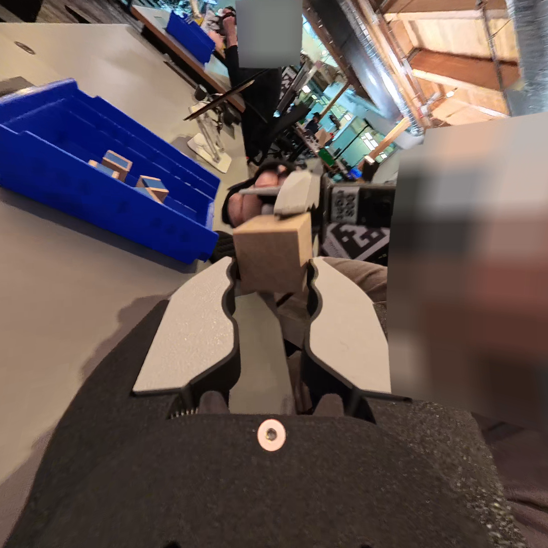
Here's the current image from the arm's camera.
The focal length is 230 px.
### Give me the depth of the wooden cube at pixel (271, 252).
About 12.3 cm

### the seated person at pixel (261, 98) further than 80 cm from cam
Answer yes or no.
Yes

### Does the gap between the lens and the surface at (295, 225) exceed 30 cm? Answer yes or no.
No

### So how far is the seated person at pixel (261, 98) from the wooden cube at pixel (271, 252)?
About 217.9 cm

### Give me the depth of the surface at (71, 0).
About 272.2 cm

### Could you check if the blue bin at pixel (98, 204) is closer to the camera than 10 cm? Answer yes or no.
No

